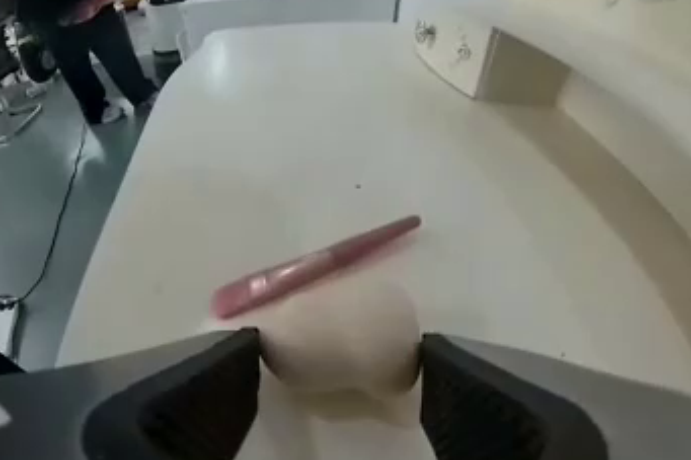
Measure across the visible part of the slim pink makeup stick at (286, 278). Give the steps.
Physical size: about 10.7 cm
Opposite edges: (211, 307), (411, 232)
Size in the image = sqrt((411 - 211)^2 + (307 - 232)^2) = 214 px
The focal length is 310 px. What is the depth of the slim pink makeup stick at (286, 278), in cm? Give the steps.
Distance = focal length * physical size / size in the image = 310 * 10.7 / 214 = 15.5 cm
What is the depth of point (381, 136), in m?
0.23
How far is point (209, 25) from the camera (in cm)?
75.0
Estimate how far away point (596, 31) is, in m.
0.22
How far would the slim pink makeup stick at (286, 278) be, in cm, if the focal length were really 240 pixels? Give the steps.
Distance = focal length * physical size / size in the image = 240 * 10.7 / 214 = 12.0 cm
